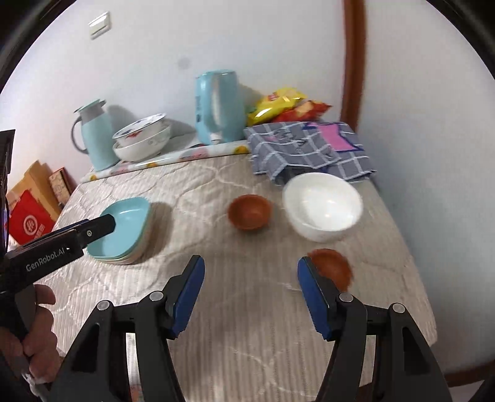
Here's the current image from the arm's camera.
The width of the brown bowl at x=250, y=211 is 69 mm.
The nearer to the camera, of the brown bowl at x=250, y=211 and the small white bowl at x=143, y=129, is the brown bowl.
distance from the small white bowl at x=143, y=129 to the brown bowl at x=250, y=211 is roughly 367 mm
